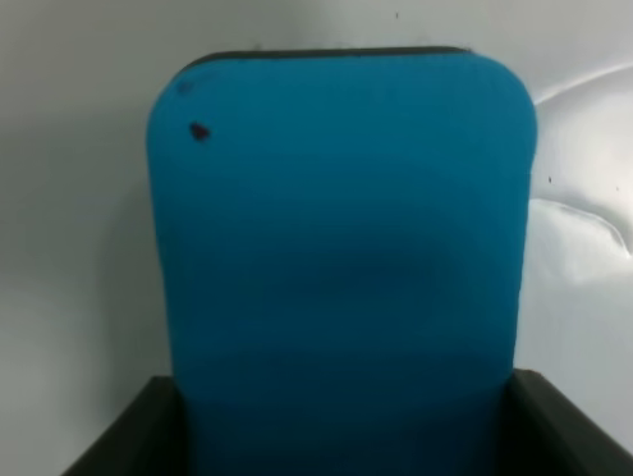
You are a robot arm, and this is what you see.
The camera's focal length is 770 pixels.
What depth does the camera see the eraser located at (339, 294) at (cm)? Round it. Approximately 11 cm
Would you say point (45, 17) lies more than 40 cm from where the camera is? No
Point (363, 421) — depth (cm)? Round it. Approximately 12 cm
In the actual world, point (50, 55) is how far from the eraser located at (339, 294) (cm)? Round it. Approximately 9 cm
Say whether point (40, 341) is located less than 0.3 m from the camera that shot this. Yes
